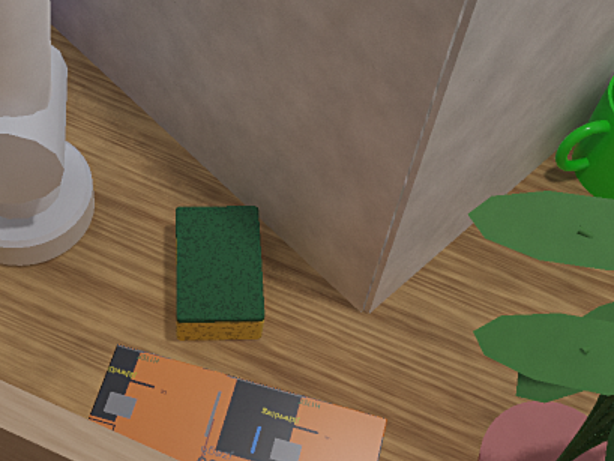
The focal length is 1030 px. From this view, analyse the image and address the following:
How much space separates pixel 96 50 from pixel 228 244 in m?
0.236

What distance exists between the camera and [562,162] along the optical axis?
88.3 cm

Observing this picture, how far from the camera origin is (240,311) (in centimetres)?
77.7

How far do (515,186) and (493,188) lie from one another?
0.066 meters

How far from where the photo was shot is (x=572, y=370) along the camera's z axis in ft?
1.485

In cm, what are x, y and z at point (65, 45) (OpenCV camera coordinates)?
(-22.2, -16.9, 94.3)

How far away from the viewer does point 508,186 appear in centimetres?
89.3

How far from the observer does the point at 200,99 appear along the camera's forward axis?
820mm

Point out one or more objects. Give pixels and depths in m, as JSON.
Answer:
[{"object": "sponge", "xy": [218, 272], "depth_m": 0.793}]

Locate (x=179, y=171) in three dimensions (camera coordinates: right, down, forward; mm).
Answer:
(-109, -50, 883)

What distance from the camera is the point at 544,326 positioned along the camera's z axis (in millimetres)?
472

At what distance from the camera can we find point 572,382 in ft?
1.472

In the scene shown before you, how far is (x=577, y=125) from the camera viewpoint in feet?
3.059
